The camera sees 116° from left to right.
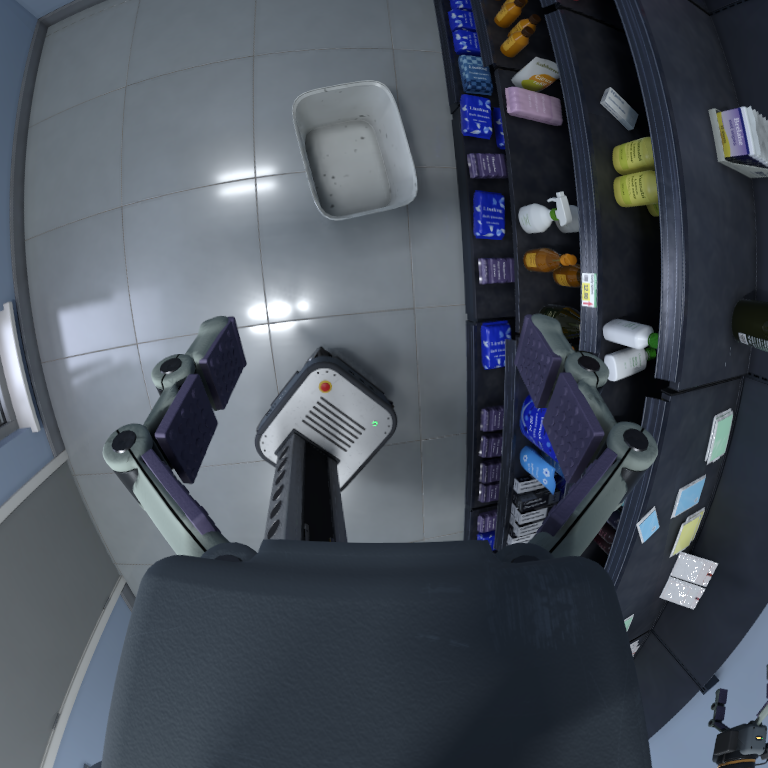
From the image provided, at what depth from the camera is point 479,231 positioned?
1.307 meters

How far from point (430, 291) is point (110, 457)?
5.068 ft

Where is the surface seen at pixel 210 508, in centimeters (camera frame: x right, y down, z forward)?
(-84.6, 60.7, 164.8)

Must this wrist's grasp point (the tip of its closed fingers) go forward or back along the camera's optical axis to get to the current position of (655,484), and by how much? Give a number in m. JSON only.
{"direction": "forward", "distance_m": 0.482}

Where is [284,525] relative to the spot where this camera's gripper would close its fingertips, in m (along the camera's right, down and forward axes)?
(-0.231, 0.349, 0.686)

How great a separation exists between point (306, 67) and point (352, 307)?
1087 millimetres

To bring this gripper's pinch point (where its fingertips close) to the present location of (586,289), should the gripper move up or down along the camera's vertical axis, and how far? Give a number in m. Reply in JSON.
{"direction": "up", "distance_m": 0.194}

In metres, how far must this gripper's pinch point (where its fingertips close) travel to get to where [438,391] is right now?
1.558

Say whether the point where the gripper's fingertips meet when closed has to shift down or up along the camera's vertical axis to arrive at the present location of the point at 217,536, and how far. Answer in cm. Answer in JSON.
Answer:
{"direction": "down", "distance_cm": 5.1}

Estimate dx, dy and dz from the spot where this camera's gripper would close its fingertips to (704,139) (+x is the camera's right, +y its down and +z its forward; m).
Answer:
(0.598, -0.437, 0.278)

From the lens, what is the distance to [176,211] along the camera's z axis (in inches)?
49.85

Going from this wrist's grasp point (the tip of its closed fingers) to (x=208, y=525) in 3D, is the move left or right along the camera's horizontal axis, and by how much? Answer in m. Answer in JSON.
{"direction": "left", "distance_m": 0.036}

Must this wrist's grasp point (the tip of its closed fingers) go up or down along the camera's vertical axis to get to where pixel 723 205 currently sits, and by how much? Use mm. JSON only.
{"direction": "up", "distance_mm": 325}

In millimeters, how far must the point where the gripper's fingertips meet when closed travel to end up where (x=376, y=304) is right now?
1417

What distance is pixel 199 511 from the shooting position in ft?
0.229

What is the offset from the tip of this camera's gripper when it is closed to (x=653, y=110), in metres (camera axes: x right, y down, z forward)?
(0.471, -0.459, 0.278)

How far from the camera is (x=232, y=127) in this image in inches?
47.53

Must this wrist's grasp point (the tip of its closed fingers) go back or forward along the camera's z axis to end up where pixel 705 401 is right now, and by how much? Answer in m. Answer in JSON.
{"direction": "forward", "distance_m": 0.453}

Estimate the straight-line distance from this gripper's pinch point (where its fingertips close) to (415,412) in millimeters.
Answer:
1560

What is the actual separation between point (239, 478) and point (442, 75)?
2054mm
